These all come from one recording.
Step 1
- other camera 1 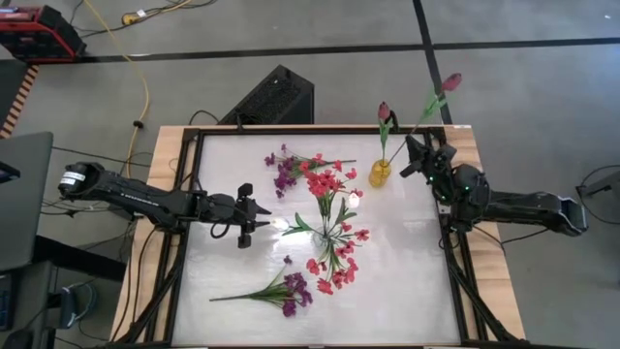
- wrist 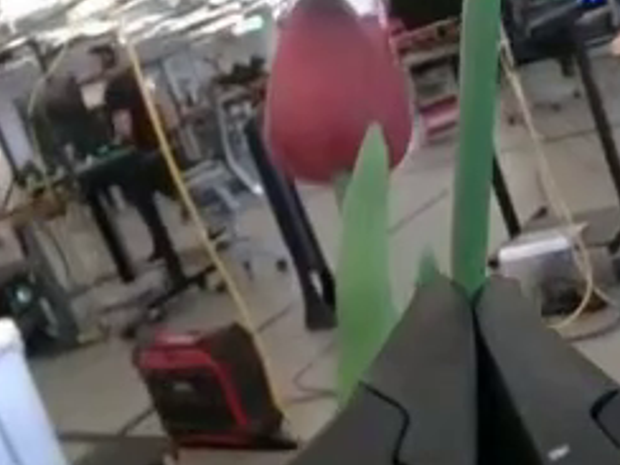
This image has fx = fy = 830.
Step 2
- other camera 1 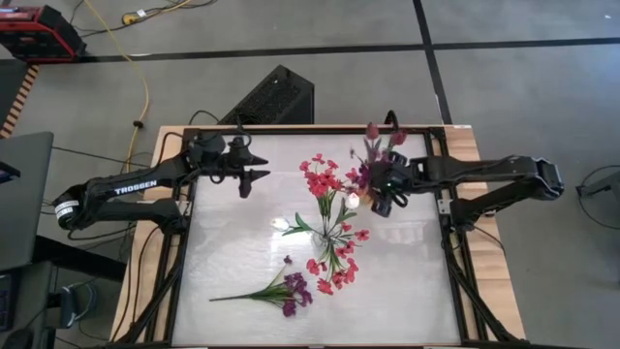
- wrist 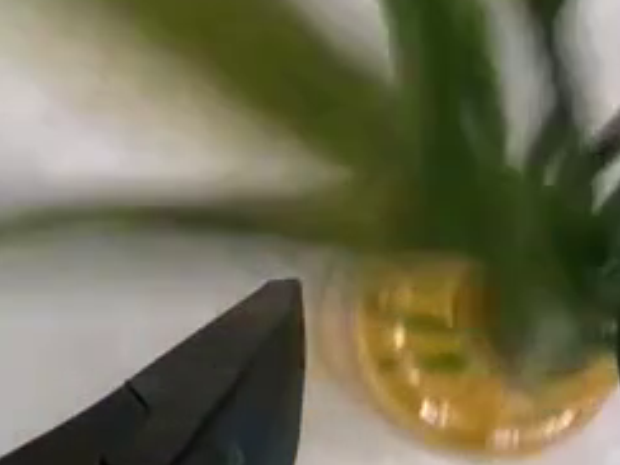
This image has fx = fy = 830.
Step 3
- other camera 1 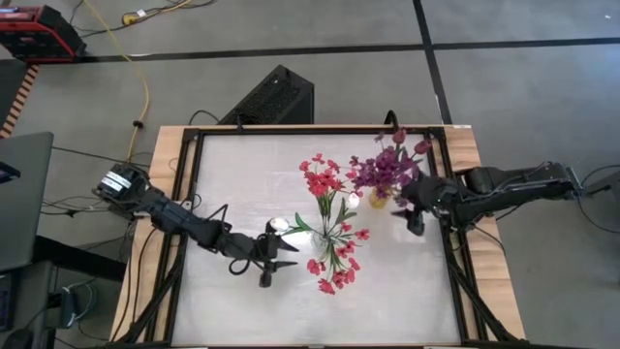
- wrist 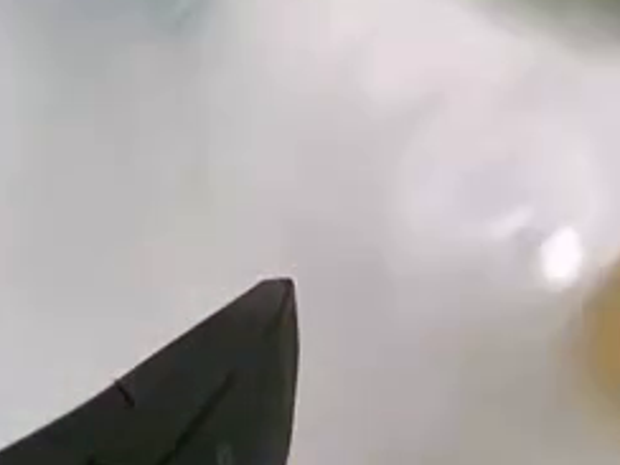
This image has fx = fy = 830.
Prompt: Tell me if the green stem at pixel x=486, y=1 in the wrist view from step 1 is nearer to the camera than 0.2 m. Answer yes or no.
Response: yes

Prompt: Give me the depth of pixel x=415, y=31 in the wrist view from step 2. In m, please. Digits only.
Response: 0.28

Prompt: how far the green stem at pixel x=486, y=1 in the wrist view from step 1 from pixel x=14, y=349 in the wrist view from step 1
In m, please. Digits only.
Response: 3.11

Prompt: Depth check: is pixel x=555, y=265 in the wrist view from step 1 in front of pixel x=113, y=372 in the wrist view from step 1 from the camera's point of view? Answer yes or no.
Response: yes

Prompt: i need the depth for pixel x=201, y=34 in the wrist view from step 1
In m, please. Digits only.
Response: 4.92

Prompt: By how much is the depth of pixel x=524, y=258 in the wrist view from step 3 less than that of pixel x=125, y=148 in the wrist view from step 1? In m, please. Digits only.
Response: 4.21

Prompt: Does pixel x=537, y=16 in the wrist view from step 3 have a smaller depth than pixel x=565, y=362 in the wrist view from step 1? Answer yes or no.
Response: no

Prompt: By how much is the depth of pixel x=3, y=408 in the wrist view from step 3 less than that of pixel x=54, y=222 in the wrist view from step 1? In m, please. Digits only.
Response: 4.54

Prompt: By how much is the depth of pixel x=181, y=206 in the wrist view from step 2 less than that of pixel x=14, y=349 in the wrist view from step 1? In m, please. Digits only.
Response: 2.74

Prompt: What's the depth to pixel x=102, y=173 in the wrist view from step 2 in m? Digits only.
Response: 0.26

